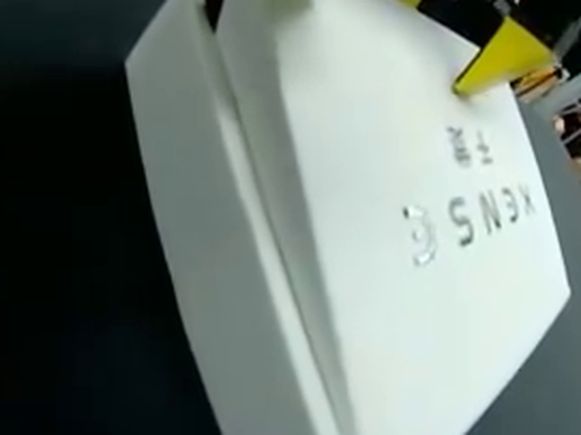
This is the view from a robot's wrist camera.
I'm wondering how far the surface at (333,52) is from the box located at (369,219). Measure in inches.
roughly 1.7 inches
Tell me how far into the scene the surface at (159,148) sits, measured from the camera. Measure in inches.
roughly 4.5 inches
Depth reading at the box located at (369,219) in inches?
roughly 3.9 inches
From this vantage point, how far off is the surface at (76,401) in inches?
roughly 3.5 inches
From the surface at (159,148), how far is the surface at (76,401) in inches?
roughly 2.7 inches
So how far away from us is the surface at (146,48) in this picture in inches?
roughly 4.7 inches
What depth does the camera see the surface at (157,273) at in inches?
roughly 4.6 inches
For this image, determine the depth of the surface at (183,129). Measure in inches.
roughly 4.1 inches
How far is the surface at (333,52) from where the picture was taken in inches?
roughly 4.3 inches
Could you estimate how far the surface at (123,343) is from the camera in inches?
roughly 4.1 inches
